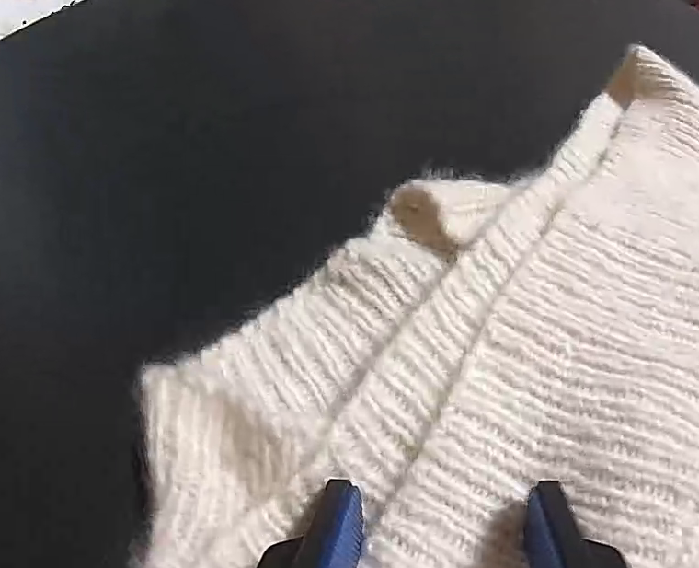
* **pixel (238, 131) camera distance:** 23 centimetres
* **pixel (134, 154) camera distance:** 21 centimetres
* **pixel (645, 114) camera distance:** 21 centimetres
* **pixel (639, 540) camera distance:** 10 centimetres
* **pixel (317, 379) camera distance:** 13 centimetres
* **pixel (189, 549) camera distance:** 10 centimetres
